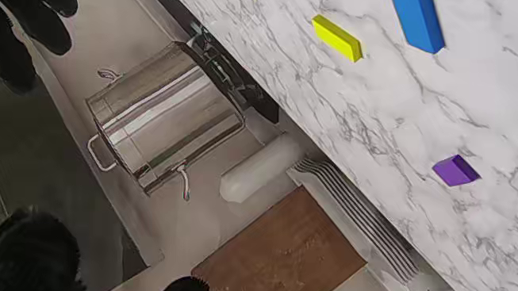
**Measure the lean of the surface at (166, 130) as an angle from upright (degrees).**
9°

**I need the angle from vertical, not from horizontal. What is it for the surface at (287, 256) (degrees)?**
4°

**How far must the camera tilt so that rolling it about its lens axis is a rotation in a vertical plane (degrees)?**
3°

